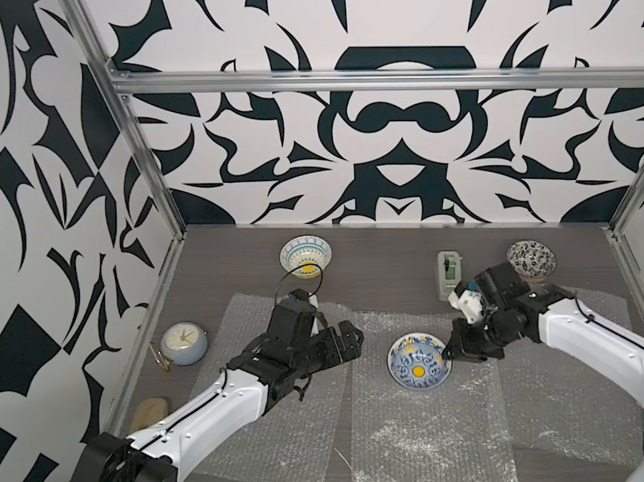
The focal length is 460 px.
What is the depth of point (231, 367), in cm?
61.2
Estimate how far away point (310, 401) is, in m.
0.918
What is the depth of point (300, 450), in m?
0.861
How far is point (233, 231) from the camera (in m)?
1.265
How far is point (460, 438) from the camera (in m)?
0.873
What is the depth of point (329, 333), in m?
0.780
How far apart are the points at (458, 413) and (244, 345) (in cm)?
47.1
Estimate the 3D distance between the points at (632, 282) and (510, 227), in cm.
32.9
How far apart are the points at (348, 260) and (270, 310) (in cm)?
21.2
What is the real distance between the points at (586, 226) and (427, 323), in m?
0.569
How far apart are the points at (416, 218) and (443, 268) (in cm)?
22.5
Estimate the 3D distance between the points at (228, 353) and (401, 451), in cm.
41.7
